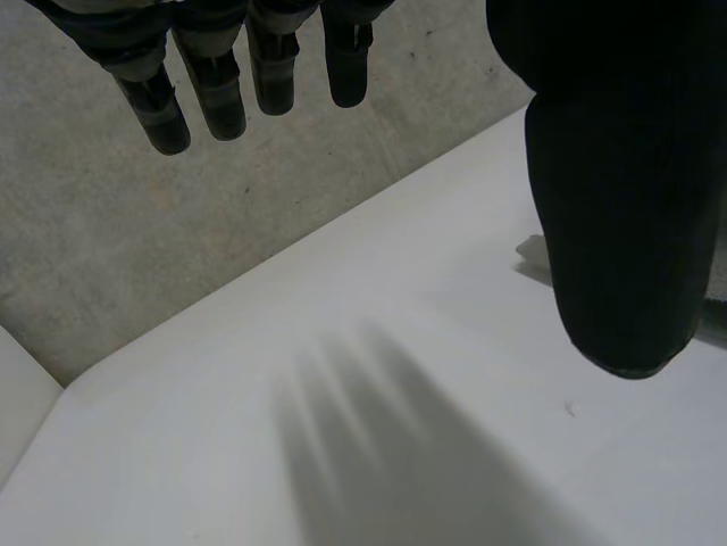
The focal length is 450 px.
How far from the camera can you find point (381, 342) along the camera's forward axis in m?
0.33

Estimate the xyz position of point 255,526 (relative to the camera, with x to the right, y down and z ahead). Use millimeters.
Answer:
(-59, 133, 236)

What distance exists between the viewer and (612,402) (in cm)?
19.7

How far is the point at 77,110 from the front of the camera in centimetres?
53.7

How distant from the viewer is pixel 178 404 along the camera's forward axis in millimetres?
400

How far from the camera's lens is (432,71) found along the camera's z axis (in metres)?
0.66

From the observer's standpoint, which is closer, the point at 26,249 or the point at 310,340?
the point at 310,340

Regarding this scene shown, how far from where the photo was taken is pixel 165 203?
1.955ft

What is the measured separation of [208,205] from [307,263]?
172mm

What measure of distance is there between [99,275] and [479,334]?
1.739 feet

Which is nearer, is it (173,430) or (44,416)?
(173,430)

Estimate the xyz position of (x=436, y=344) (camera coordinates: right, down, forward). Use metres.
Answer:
(0.048, 0.045, 0.298)

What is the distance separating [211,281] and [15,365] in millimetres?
252

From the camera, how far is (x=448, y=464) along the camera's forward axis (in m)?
0.21

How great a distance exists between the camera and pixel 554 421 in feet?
0.66

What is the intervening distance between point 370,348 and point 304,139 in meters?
0.40

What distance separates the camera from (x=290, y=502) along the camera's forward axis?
23.9 centimetres

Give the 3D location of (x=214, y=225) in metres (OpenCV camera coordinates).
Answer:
(-0.211, -0.071, 0.625)

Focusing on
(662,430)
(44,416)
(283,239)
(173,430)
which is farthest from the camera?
(283,239)

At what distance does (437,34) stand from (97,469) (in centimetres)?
67.6

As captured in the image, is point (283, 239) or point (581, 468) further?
point (283, 239)

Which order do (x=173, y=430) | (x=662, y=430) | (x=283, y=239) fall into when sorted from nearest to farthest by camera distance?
(x=662, y=430) → (x=173, y=430) → (x=283, y=239)

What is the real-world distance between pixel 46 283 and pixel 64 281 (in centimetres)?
2.1
